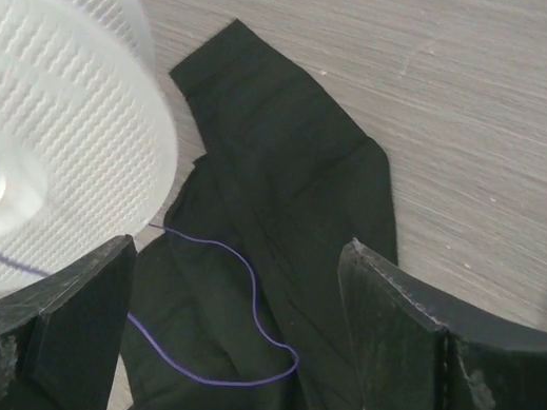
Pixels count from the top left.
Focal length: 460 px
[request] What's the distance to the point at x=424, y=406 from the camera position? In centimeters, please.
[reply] Its depth is about 8.4 centimeters.
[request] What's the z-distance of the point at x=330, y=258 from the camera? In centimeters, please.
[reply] 41.8 centimeters or so.
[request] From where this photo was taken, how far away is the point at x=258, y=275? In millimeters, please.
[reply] Around 421 millimeters.
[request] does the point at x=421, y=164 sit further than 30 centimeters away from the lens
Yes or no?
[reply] yes
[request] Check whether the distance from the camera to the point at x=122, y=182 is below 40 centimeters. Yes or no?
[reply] yes
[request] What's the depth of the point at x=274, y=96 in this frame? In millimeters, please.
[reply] About 504 millimeters from the camera.
